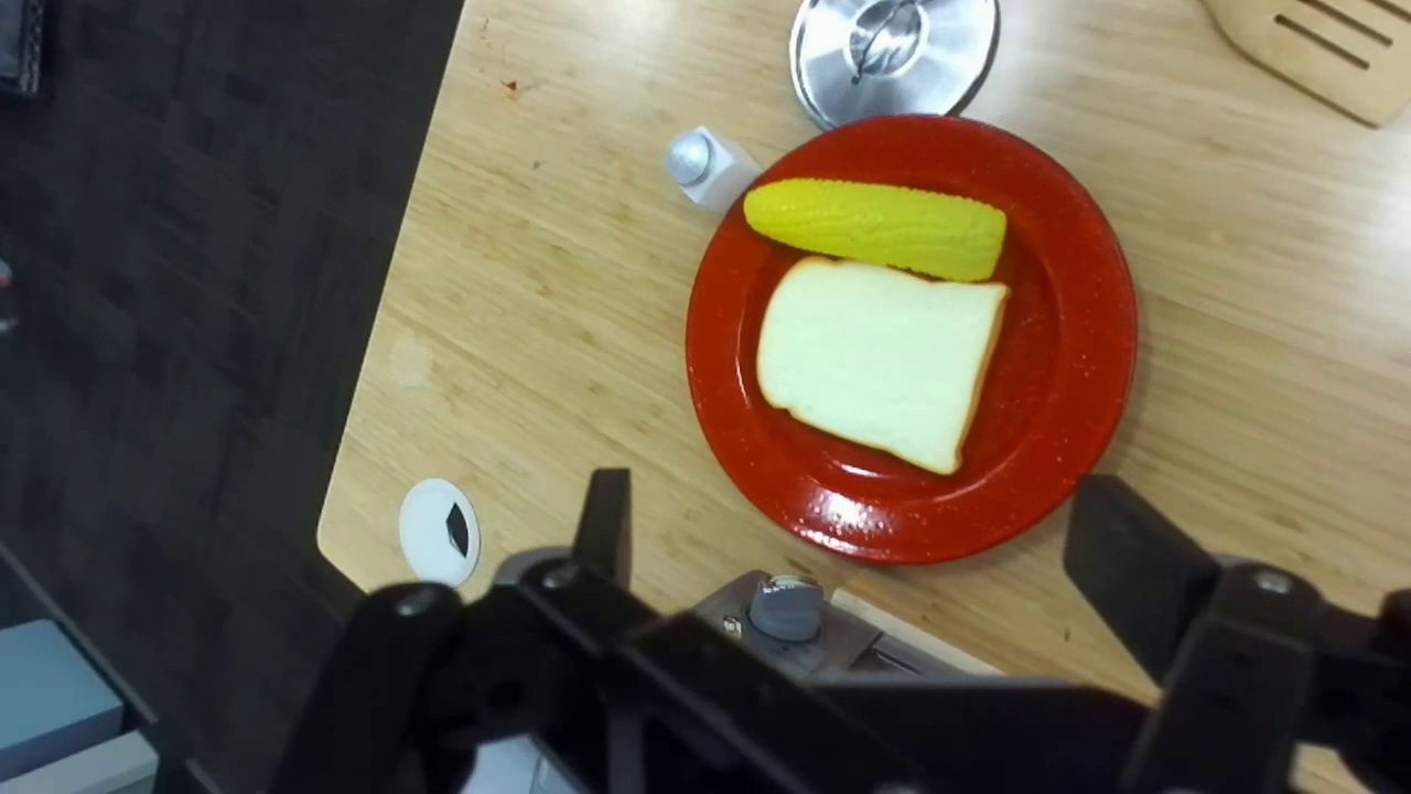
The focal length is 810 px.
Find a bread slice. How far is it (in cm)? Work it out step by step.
Pixel: (879, 338)
Opposite edges: (764, 318), (981, 382)
Span in pixels = √((981 - 764)² + (382 - 318)²) = 226 px
Real span ≈ 13.4 cm
Distance from the camera = focal length · real span / span in pixels = 810 · 13.4 / 226 = 48.0 cm
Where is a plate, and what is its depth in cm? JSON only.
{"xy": [854, 500], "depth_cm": 48.5}
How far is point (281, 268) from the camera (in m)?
2.07
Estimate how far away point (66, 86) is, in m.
2.55
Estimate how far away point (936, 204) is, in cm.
42.9
